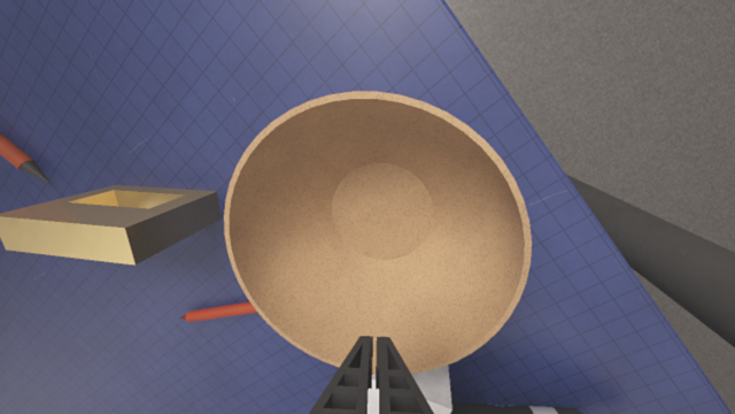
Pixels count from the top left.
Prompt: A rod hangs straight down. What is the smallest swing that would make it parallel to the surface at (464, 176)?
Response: 35 deg

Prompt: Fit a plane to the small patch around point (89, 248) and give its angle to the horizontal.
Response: 0 deg

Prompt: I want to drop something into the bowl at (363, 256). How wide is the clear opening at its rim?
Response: 0.13 meters

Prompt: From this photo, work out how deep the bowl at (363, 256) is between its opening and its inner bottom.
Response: 0.06 meters

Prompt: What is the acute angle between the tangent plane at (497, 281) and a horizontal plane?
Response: 72 deg

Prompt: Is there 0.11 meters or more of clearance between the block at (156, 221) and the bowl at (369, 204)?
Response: no

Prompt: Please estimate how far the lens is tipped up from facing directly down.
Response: 21 deg

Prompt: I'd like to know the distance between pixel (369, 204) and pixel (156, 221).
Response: 0.12 meters

